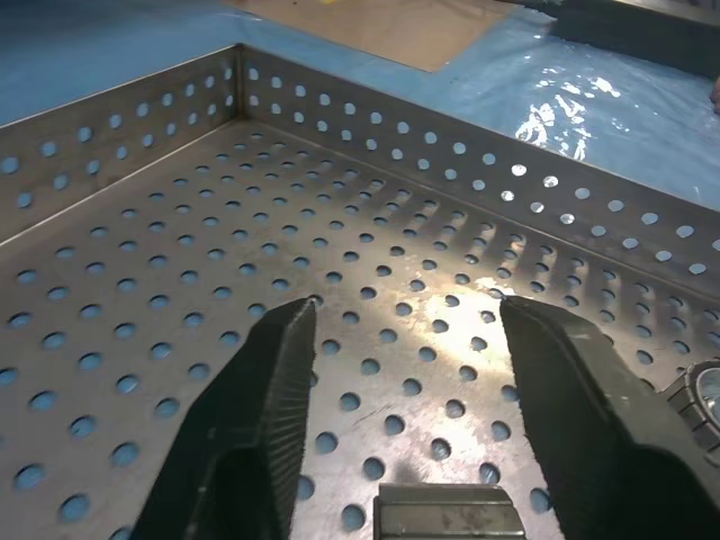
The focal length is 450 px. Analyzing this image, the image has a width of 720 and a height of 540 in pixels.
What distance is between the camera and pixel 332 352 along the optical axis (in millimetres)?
154

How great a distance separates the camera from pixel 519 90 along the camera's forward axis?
38.1 cm

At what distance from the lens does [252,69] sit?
234 millimetres

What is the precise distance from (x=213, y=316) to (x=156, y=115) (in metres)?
0.113

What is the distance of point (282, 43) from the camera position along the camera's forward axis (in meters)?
0.373

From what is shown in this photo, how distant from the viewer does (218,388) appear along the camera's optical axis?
0.070 metres

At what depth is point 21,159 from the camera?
0.520 feet

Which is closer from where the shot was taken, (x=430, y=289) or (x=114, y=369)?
(x=114, y=369)

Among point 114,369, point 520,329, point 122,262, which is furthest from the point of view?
point 122,262

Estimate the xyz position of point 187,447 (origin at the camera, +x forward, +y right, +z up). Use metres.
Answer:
(0.063, -0.025, -0.025)

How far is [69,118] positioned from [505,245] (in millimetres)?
195

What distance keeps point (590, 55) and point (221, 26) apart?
0.396 m

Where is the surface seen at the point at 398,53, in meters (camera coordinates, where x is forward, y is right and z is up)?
(0.402, 0.035, 0.205)

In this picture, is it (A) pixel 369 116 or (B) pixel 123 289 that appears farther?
(A) pixel 369 116

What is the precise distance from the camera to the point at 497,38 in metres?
0.500

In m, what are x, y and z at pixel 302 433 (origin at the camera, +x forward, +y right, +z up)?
(0.086, -0.012, -0.031)

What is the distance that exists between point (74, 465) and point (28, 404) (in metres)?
0.025

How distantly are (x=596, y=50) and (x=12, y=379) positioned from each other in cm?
61.4

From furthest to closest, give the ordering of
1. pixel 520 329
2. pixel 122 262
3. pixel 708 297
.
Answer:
1. pixel 708 297
2. pixel 122 262
3. pixel 520 329

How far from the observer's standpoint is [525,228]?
8.72 inches

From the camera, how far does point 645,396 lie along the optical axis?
0.206ft

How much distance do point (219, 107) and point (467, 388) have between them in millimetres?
197
